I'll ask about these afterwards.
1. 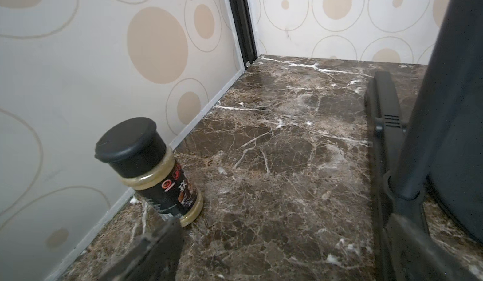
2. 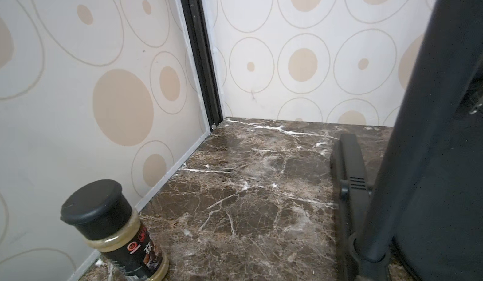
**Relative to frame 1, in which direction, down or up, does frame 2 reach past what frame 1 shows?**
up

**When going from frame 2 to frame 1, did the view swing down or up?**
down

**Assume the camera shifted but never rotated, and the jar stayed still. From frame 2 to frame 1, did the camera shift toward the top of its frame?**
no

